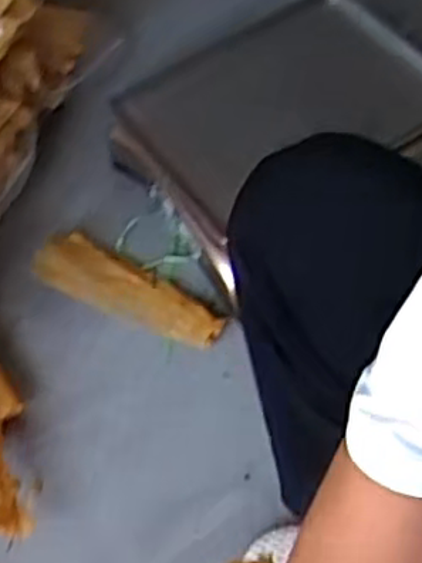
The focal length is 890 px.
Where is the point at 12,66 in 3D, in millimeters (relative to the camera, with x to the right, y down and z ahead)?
(-225, -244, 996)

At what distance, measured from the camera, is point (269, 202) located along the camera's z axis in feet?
1.73

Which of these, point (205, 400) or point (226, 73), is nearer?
point (205, 400)

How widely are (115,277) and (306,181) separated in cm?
48.1

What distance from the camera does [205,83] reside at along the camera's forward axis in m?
1.00

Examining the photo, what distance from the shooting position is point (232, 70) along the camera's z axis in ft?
3.36

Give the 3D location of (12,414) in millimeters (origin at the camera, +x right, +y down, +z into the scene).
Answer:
(-197, 132, 867)

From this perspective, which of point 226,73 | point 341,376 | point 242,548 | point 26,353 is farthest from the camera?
point 226,73

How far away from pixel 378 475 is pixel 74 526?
0.51 metres

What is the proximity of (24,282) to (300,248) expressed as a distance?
1.653 feet

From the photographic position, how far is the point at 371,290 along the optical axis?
541 mm

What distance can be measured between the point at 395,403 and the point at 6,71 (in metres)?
0.72

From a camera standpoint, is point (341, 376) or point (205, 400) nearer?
point (341, 376)

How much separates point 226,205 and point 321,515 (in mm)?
541

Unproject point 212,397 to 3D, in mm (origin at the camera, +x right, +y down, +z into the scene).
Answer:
(1, 118, 907)

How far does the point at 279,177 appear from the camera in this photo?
526 mm

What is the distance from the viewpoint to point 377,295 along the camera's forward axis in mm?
542

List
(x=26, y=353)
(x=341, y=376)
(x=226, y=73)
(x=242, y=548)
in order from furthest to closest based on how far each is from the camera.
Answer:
1. (x=226, y=73)
2. (x=26, y=353)
3. (x=242, y=548)
4. (x=341, y=376)

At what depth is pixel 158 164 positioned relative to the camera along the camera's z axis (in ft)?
3.12

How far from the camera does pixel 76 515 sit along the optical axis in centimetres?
85.0

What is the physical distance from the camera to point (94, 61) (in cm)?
104.6

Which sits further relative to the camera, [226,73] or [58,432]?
[226,73]

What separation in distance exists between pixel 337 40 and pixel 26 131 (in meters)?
0.37
